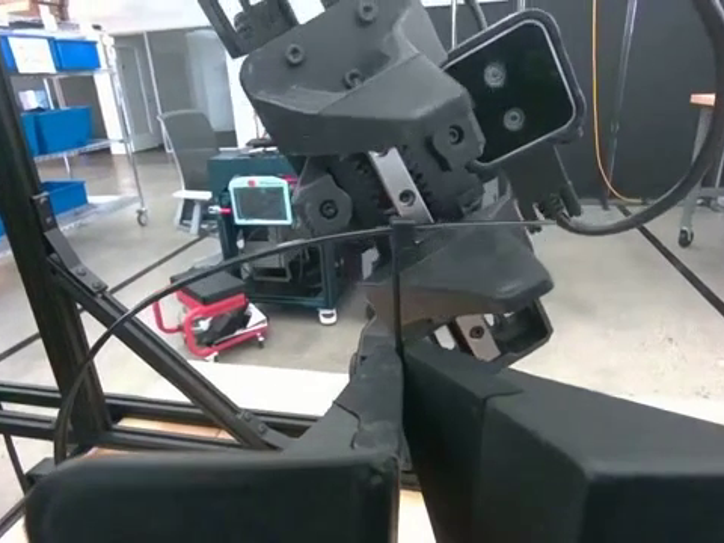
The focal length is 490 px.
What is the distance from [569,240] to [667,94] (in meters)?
1.361

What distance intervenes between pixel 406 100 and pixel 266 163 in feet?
7.689

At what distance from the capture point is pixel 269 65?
0.470 ft

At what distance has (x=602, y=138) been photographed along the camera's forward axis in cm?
389.3

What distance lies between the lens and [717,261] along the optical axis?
10.074ft

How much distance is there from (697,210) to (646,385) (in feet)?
9.010

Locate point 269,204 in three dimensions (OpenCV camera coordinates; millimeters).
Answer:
(-453, -326, 2365)

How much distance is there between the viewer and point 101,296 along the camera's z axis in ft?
1.572

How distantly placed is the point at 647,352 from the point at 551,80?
2.388 meters

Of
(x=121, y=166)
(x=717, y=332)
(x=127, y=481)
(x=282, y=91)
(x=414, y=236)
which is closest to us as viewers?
(x=127, y=481)

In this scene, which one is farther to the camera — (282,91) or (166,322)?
(166,322)

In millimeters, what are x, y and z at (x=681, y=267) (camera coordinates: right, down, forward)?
(1954, -23, 3001)

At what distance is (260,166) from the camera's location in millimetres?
2356

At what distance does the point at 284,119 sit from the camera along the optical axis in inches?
5.32

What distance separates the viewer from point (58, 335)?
498mm

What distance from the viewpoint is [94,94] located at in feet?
14.924

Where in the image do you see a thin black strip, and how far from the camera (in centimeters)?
[465, 223], 17.4 centimeters

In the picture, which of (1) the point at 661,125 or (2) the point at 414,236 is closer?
(2) the point at 414,236
